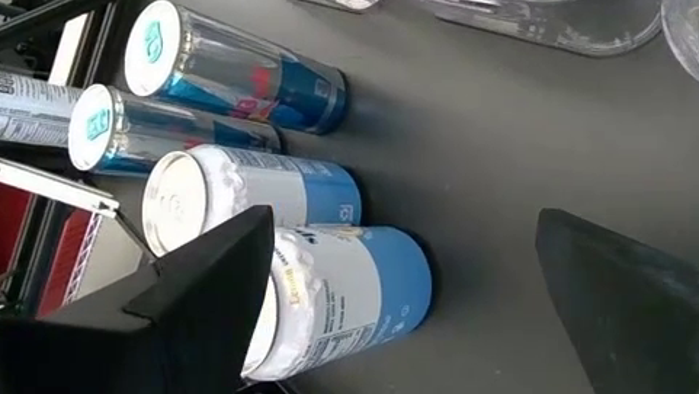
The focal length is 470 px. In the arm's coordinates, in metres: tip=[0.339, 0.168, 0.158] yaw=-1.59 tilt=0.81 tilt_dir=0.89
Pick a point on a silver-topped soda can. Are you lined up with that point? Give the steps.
Silver-topped soda can: pixel (13, 108)
Spot straight below the gripper: (587, 202)
Offset right in the picture ≈ -0.372 m
Offset up in the picture ≈ 0.066 m
Picture right, in the arm's axes = (cos(yaw), sin(yaw)) = (cos(-1.59), sin(-1.59)) = (-0.019, -1.000)
Picture up, in the arm's axes = (-sin(yaw), cos(yaw)) = (1.000, -0.019)
Move = offset right × picture right + offset up × picture up = -0.372 × (-0.019, -1.000) + 0.066 × (1.000, -0.019) = (0.073, 0.371) m
Goal = tip + move = (0.339, 0.168) + (0.073, 0.371) = (0.412, 0.539) m
Distance to move = √(0.073² + 0.371²) = 0.378 m
Lined up (within 0.02 m)? 0.378 ≥ 0.02, so no
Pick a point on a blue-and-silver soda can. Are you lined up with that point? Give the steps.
Blue-and-silver soda can: pixel (201, 64)
Spot straight below the gripper: (587, 202)
Offset right in the picture ≈ -0.156 m
Offset up in the picture ≈ 0.070 m
Picture right, in the arm's axes = (cos(yaw), sin(yaw)) = (cos(-1.59), sin(-1.59)) = (-0.019, -1.000)
Picture up, in the arm's axes = (-sin(yaw), cos(yaw)) = (1.000, -0.019)
Move = offset right × picture right + offset up × picture up = -0.156 × (-0.019, -1.000) + 0.070 × (1.000, -0.019) = (0.073, 0.155) m
Goal = tip + move = (0.339, 0.168) + (0.073, 0.155) = (0.412, 0.323) m
Distance to move = √(0.073² + 0.155²) = 0.171 m
Lined up (within 0.02 m)? 0.171 ≥ 0.02, so no
